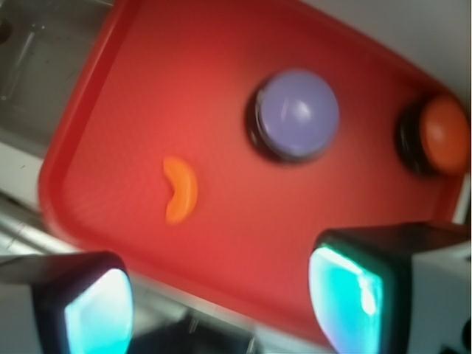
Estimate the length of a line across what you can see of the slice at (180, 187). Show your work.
True size: about 5.9 cm
Edges: (179, 157), (182, 221)
Size in the image = sqrt((182 - 179)^2 + (221 - 157)^2) = 64 px
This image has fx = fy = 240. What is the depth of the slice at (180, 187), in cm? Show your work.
Distance from the camera = focal length * true size / size in the image = 240 * 5.9 / 64 = 22.1 cm
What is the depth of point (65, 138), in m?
0.211
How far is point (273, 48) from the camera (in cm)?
23.9
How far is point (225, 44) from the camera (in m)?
0.235
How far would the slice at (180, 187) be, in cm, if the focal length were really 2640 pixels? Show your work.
Distance from the camera = focal length * true size / size in the image = 2640 * 5.9 / 64 = 243.4 cm
